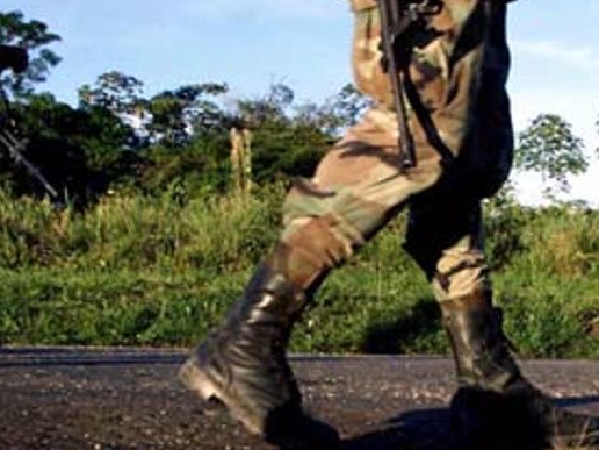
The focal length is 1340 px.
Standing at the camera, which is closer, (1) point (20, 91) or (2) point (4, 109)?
(2) point (4, 109)

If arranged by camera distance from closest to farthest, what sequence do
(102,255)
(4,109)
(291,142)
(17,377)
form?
(17,377) → (4,109) → (102,255) → (291,142)

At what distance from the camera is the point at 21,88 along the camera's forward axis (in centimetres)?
3705

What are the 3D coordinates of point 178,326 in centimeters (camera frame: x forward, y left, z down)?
(925, 83, 70)

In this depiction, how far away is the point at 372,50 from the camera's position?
10.0 feet

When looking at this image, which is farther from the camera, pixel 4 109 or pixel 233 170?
pixel 233 170

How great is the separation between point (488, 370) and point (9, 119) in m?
4.12

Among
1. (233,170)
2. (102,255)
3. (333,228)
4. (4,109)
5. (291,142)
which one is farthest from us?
(291,142)

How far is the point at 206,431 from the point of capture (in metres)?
3.36

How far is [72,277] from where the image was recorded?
1072 cm

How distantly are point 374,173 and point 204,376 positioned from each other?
58cm

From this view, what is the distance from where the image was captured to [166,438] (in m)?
3.23

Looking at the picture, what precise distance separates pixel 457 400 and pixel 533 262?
9.91 meters

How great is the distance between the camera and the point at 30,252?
13107 mm

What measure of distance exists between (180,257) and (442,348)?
4306 mm

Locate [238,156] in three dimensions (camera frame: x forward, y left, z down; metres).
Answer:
(16.58, 0.75, -0.84)

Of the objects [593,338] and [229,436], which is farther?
[593,338]

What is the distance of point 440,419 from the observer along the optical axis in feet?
12.5

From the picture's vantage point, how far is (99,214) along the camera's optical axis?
13.8 m

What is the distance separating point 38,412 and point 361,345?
5.68m

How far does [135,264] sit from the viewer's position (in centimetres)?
1294

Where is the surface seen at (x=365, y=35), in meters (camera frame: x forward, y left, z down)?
(3.09, -0.15, -0.43)

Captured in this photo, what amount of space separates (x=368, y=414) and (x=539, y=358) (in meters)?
5.13
